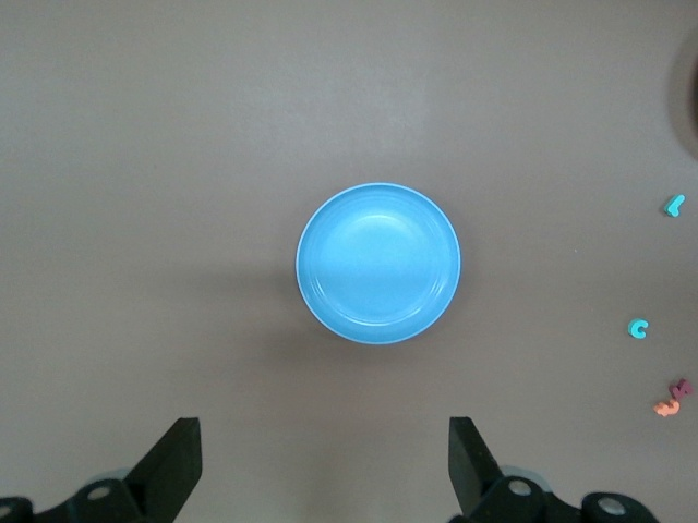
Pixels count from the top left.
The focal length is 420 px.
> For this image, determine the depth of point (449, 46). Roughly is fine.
Approximately 49 centimeters.
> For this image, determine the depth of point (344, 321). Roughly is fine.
Approximately 53 centimeters.
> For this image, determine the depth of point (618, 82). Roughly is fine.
Approximately 50 centimeters.
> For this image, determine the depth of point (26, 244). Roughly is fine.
Approximately 51 centimeters.
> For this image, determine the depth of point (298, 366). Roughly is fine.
Approximately 56 centimeters.
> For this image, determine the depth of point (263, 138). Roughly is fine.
Approximately 50 centimeters.
